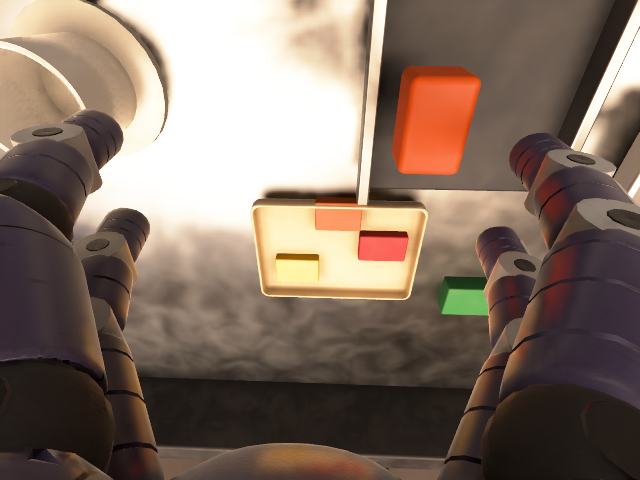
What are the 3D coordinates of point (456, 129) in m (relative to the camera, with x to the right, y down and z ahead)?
(0.082, -0.066, 0.203)

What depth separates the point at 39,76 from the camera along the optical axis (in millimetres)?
286

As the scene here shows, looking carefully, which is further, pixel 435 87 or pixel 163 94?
pixel 163 94

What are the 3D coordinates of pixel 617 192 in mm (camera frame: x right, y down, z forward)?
(104, -17, 119)

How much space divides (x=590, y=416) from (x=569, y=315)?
1.01 inches

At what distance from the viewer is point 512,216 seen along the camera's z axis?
0.368 m

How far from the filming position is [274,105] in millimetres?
308

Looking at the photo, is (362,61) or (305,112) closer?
(362,61)

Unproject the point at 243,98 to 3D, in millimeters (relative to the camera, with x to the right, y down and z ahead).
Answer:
(-69, -128, 306)

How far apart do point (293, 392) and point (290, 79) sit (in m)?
0.476

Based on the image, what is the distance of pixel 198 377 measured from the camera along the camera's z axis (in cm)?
58.0

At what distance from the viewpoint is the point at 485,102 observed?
10.40 inches

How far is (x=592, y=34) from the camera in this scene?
0.235 metres

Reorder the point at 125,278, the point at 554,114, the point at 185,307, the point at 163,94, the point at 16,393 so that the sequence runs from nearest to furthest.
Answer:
the point at 16,393, the point at 125,278, the point at 554,114, the point at 163,94, the point at 185,307

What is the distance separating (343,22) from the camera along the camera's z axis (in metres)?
0.269

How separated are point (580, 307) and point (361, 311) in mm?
404

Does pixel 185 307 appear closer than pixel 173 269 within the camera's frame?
No

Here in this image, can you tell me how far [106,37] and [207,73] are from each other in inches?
3.06

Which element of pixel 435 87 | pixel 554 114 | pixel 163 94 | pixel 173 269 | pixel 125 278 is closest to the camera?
pixel 125 278

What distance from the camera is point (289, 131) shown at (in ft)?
1.056

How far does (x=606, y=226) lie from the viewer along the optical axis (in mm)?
98

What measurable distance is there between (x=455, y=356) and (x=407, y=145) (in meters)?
0.417

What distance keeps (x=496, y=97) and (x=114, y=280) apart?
286 mm
